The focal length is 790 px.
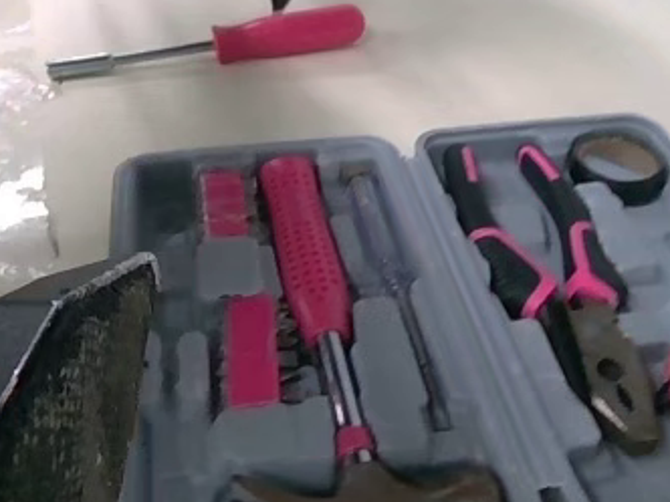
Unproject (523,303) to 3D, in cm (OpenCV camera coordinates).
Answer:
(6.6, 1.8, 27.8)

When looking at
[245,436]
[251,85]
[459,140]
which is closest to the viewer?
[245,436]

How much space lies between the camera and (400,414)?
24.6cm

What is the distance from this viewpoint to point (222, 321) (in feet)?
0.895

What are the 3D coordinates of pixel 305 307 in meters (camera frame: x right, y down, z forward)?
(-0.010, 0.019, 0.275)

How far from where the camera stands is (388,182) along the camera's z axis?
327 mm

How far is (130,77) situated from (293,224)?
17.8 centimetres

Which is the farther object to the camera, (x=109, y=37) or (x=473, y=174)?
(x=109, y=37)

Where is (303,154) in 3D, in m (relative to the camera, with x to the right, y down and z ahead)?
(-0.014, -0.042, 0.341)

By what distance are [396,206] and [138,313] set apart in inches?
8.94

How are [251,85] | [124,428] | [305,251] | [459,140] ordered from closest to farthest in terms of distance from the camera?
[124,428] → [305,251] → [459,140] → [251,85]

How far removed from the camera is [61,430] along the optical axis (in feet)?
0.231

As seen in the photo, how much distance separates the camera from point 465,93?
0.420 meters

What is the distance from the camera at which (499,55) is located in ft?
1.488

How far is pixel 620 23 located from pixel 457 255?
0.930 feet

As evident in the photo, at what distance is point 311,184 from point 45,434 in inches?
10.29

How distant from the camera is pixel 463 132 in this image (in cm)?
34.7

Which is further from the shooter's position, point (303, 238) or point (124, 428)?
point (303, 238)

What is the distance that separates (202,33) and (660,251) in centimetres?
29.1

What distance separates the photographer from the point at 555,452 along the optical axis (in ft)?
0.769

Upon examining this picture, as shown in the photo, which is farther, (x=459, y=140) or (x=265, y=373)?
(x=459, y=140)

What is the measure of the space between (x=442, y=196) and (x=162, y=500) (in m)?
0.158

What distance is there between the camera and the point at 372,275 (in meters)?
0.293
